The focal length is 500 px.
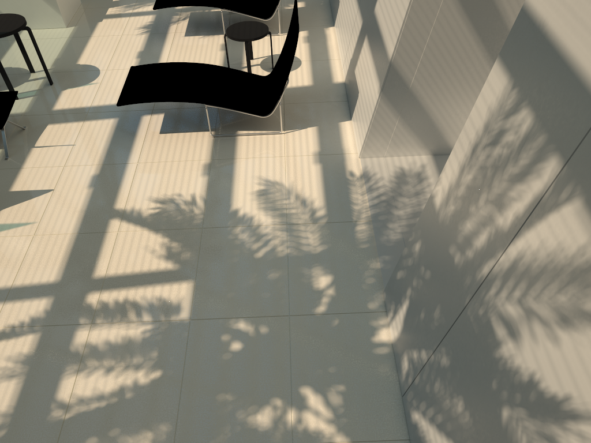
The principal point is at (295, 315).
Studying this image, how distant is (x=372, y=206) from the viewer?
16.4ft

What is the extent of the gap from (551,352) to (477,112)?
5.19 ft

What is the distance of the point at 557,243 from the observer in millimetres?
2129

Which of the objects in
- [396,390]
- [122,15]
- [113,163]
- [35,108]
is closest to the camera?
[396,390]

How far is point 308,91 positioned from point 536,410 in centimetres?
549

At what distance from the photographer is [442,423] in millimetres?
2988

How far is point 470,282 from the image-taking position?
111 inches

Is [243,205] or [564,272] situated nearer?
[564,272]

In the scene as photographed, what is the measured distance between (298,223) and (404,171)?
1383mm

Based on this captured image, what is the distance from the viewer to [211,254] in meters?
4.65

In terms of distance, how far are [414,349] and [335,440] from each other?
0.84 metres

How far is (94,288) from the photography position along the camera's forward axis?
4424 millimetres

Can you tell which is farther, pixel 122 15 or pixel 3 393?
pixel 122 15

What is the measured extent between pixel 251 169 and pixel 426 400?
11.0 ft

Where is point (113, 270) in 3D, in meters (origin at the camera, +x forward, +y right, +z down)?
(4.55, -1.65, -0.40)

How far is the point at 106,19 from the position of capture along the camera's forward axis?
320 inches

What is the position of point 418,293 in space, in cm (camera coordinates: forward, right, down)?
(354, 86, -15)

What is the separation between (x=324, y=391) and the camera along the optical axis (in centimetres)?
370

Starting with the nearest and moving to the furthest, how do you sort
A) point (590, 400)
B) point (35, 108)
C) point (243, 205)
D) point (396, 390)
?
point (590, 400) → point (396, 390) → point (243, 205) → point (35, 108)

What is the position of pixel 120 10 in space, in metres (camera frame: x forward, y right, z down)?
(8.34, -2.89, -5.05)

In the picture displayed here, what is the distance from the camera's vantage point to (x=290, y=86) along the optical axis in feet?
21.5

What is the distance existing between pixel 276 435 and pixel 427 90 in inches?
144
